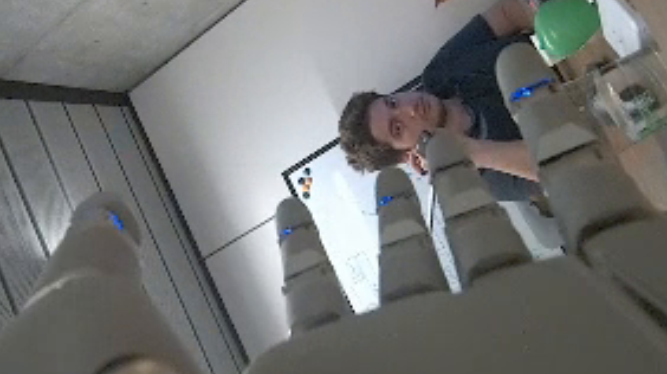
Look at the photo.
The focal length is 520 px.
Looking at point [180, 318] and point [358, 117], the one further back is point [180, 318].
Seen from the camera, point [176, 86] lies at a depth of 2.5 meters.
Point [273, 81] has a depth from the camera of 2.4 meters.
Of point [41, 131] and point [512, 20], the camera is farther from point [41, 131].
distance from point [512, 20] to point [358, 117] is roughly 0.5 meters
